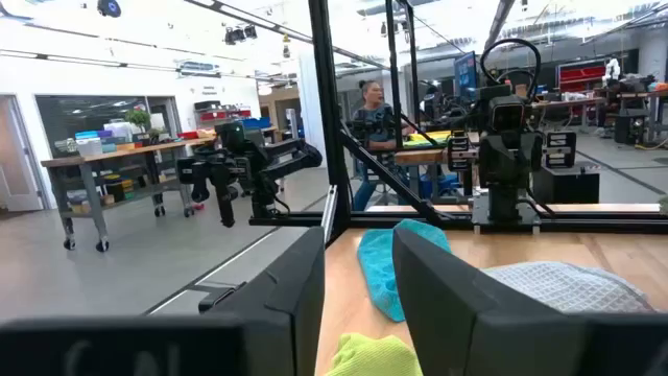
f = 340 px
Q1. Tell me which of the point at (370, 262) and the point at (174, 59) is more distant from the lens.
A1. The point at (174, 59)

Q2. I need to know if the point at (122, 89) is closer than 400 cm to the camera. Return a boolean.
A2. False

Q3. Guess how far the point at (429, 327) is from the lens.
A3. Around 7.8 cm

Q4. Is the point at (130, 168) less than 300 cm from the camera? Return a boolean.
A4. False

